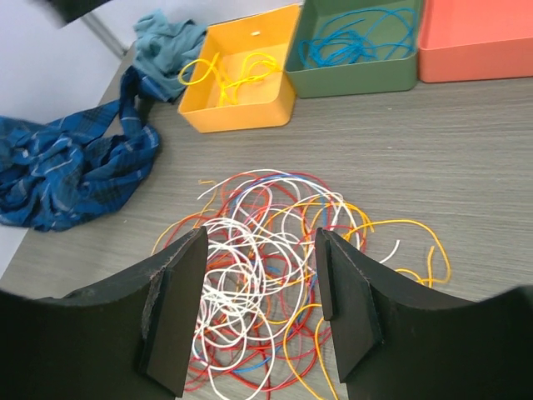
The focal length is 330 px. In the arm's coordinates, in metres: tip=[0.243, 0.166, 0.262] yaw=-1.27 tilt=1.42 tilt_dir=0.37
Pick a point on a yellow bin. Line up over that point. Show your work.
Yellow bin: at (265, 104)
Going straight down, the gripper lands at: (360, 324)
Offset right in the picture ≈ -0.083 m
Offset up in the picture ≈ 0.293 m
Picture right, in the arm's axes = (cos(yaw), sin(yaw)) = (cos(-1.27), sin(-1.27)) = (0.296, -0.955)
Picture up, in the arm's axes = (-sin(yaw), cos(yaw)) = (0.955, 0.296)
Move = offset right * picture right + offset up * picture up = -0.083 * (0.296, -0.955) + 0.293 * (0.955, 0.296) = (0.255, 0.166) m
Goal = tip + move = (0.243, 0.166) + (0.255, 0.166) = (0.498, 0.332) m
Distance to move = sqrt(0.255^2 + 0.166^2) = 0.304 m
Lined up before moving (within 0.02 m)? 0.304 >= 0.02, so no
